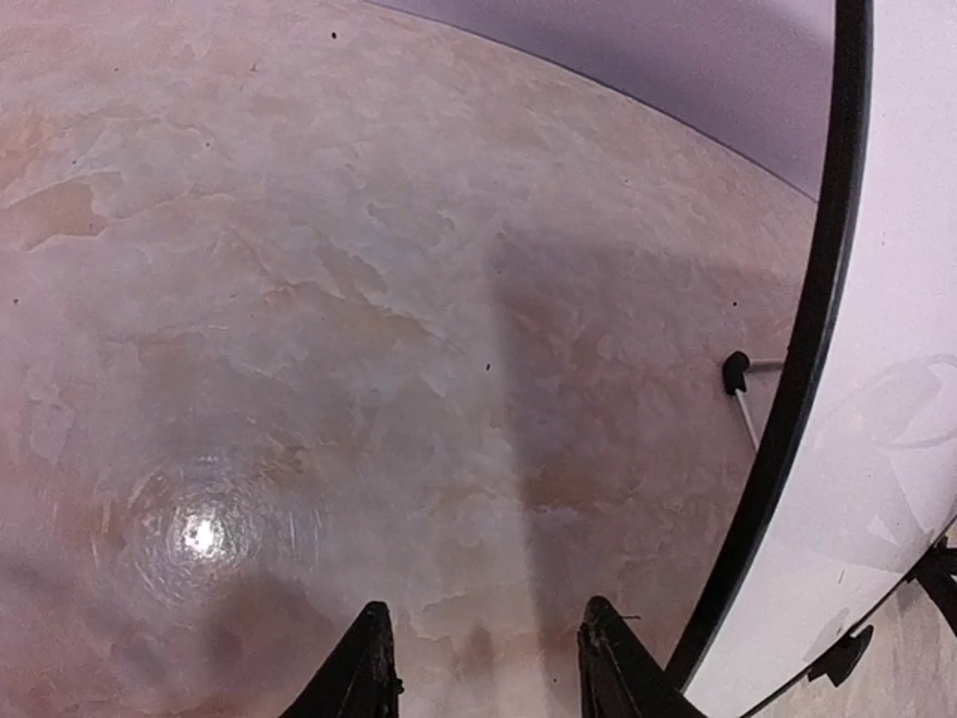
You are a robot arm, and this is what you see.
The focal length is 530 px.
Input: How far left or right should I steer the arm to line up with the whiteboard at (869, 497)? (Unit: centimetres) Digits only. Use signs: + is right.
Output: 10.5
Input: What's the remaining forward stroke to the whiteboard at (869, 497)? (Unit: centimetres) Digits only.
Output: 2.2
